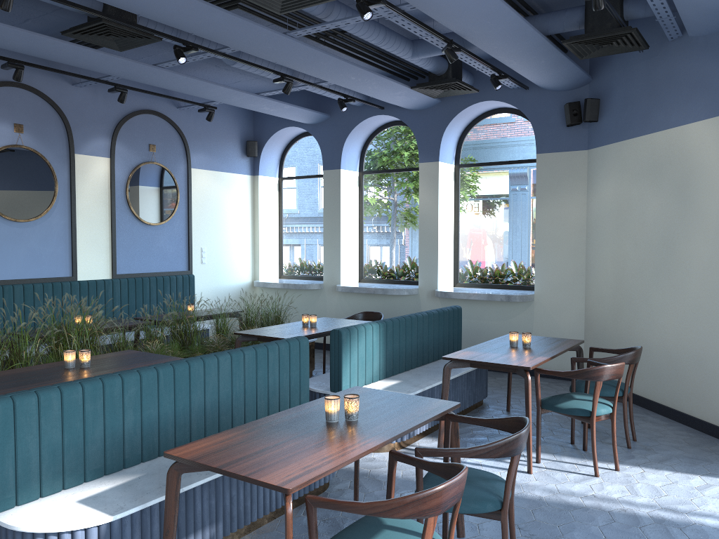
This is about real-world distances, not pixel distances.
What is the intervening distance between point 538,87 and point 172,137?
491 centimetres

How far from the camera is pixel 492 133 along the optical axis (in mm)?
8264

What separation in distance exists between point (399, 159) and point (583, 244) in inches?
120

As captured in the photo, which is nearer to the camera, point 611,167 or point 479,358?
point 479,358

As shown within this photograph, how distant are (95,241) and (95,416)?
517cm

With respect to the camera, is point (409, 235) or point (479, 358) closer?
point (479, 358)

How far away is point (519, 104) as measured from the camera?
7534 millimetres

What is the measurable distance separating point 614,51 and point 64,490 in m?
5.57

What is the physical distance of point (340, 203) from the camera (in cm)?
909

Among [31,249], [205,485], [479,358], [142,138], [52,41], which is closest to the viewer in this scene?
[205,485]

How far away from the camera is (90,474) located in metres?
3.07

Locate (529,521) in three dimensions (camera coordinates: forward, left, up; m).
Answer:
(3.65, -0.99, -1.48)

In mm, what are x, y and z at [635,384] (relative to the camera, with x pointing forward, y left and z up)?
(6277, -2785, -1164)

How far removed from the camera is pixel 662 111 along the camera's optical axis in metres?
5.85

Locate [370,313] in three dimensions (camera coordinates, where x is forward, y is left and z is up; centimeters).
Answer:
(748, -13, -53)

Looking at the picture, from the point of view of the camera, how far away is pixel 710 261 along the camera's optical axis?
527cm

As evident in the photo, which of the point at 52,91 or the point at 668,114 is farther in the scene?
the point at 52,91

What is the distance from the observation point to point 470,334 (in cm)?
801

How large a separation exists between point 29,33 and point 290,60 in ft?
7.52

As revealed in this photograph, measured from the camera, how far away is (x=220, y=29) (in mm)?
5152

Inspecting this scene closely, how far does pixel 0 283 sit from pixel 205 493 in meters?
4.89

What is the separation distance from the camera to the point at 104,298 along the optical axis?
7.79 m

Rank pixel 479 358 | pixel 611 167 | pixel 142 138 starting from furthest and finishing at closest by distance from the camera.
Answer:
pixel 142 138 > pixel 611 167 > pixel 479 358
